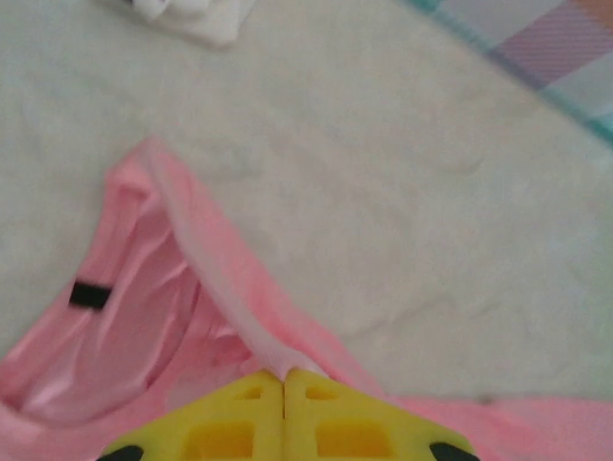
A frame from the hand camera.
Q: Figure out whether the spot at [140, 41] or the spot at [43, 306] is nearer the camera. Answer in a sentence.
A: Comparing the spot at [43, 306] with the spot at [140, 41], the nearer to the camera is the spot at [43, 306].
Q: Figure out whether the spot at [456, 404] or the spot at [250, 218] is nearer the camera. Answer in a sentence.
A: Comparing the spot at [250, 218] with the spot at [456, 404], the nearer to the camera is the spot at [250, 218].
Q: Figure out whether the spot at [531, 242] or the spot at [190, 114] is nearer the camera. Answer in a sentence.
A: Comparing the spot at [190, 114] with the spot at [531, 242], the nearer to the camera is the spot at [190, 114].
